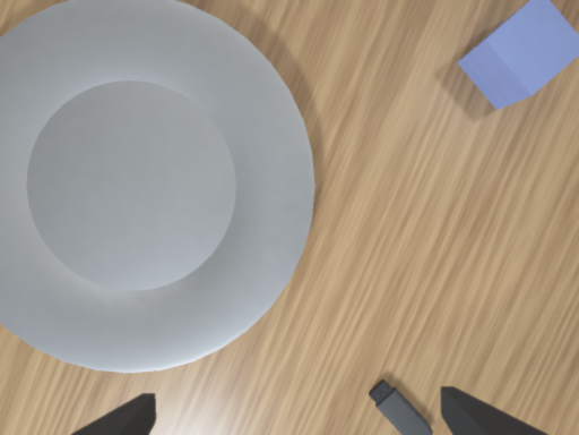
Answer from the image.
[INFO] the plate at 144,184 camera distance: 27 cm
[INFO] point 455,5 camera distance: 27 cm
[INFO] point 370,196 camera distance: 28 cm
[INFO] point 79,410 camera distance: 29 cm
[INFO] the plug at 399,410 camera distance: 28 cm
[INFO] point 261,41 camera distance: 27 cm
